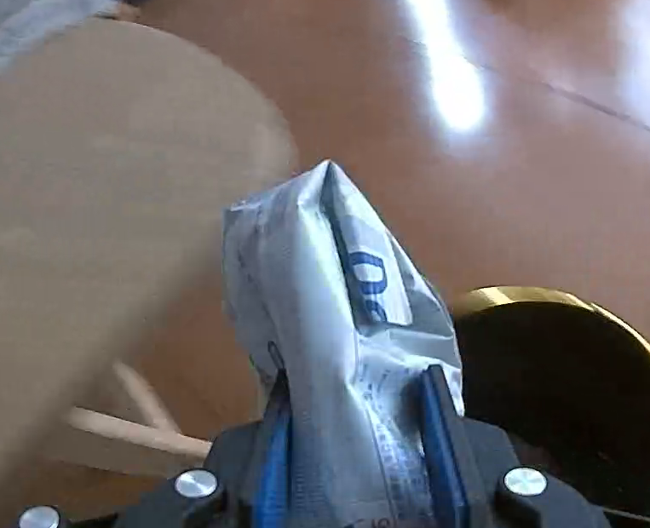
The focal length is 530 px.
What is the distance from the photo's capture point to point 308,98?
1.052 metres

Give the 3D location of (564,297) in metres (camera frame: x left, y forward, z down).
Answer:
(-0.182, 0.369, 0.026)

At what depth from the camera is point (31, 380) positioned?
0.226 m

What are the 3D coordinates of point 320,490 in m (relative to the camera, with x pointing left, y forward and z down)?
(0.001, 0.093, 0.043)

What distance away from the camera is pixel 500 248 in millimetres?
713

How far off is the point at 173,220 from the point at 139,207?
0.100ft

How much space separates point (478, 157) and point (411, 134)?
135 mm

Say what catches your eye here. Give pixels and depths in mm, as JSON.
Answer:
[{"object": "crumpled silver-and-blue wrapper", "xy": [348, 315], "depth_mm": 102}]

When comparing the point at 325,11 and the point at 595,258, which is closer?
the point at 595,258

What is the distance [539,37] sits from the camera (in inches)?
38.67

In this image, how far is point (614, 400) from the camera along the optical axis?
1.295ft

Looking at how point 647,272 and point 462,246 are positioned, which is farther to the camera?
point 462,246

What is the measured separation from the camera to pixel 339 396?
3.67 inches

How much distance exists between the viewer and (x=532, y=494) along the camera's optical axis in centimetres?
6.8

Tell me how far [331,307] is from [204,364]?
685 millimetres

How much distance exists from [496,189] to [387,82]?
37.5cm

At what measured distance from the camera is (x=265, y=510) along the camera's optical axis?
7.3 cm
